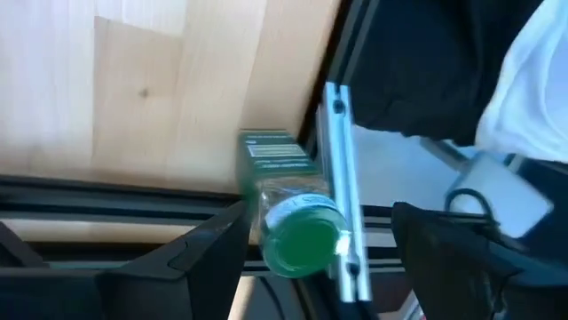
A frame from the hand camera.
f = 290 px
For the TCP to aim directly at the round green lid, the required in-plane correction is 0.3 cm left and 3.6 cm down.
The TCP must translate sideways to align with the green-lidded jar at (271, 187), by 1.9 cm left.
The forward offset of the green-lidded jar at (271, 187) from the gripper's fingertips along the gripper's axis is 5.9 cm.
Measured along the approach axis, the fingertips are short of the round green lid by 3.3 cm.
